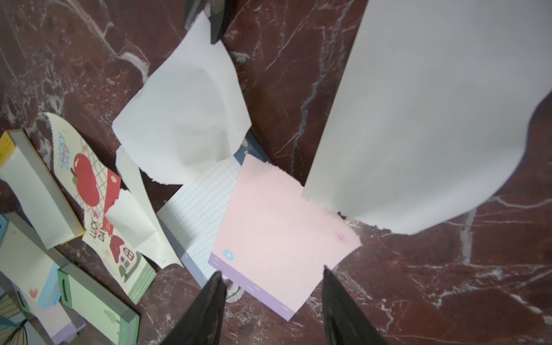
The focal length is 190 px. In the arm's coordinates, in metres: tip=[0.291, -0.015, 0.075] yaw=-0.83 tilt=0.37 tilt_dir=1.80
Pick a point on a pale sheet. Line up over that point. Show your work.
Pale sheet: at (181, 126)
Spot straight below the gripper: (295, 222)
Offset right in the image ~ -0.088 m
Offset up in the image ~ 0.063 m
Image right, in the arm's axes = (cos(yaw), sin(yaw)) = (cos(-0.83), sin(-0.83)) = (0.675, -0.738)
Image up, in the arm's axes = (-sin(yaw), cos(yaw)) = (0.738, 0.675)
Move = offset right * image right + offset up * image up = -0.088 * (0.675, -0.738) + 0.063 * (0.738, 0.675) = (-0.013, 0.107) m
New position = tip + move = (0.291, -0.015) + (-0.013, 0.107) = (0.278, 0.092) m
Distance to move = sqrt((-0.013)**2 + 0.107**2) = 0.108 m
Lined up already (within 0.02 m)? 0.108 >= 0.02, so no
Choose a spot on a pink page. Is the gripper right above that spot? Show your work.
Pink page: at (280, 236)
Spot straight below the gripper: (295, 222)
Offset right in the image ~ -0.011 m
Offset up in the image ~ -0.014 m
Image right, in the arm's axes = (cos(yaw), sin(yaw)) = (cos(-0.83), sin(-0.83)) = (0.675, -0.738)
Image up, in the arm's axes = (-sin(yaw), cos(yaw)) = (0.738, 0.675)
Move = offset right * image right + offset up * image up = -0.011 * (0.675, -0.738) + (-0.014) * (0.738, 0.675) = (-0.018, -0.001) m
New position = tip + move = (0.291, -0.015) + (-0.018, -0.001) = (0.273, -0.016) m
Distance to move = sqrt((-0.018)**2 + (-0.001)**2) = 0.018 m
Lined up (within 0.02 m)? 0.018 < 0.02, so yes
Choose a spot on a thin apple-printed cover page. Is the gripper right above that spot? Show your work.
Thin apple-printed cover page: at (90, 182)
Spot straight below the gripper: (295, 222)
Offset right in the image ~ -0.237 m
Offset up in the image ~ -0.001 m
Image right, in the arm's axes = (cos(yaw), sin(yaw)) = (cos(-0.83), sin(-0.83)) = (0.675, -0.738)
Image up, in the arm's axes = (-sin(yaw), cos(yaw)) = (0.738, 0.675)
Move = offset right * image right + offset up * image up = -0.237 * (0.675, -0.738) + (-0.001) * (0.738, 0.675) = (-0.161, 0.174) m
New position = tip + move = (0.291, -0.015) + (-0.161, 0.174) = (0.130, 0.159) m
Distance to move = sqrt((-0.161)**2 + 0.174**2) = 0.237 m
Lined up (within 0.02 m)? 0.237 >= 0.02, so no
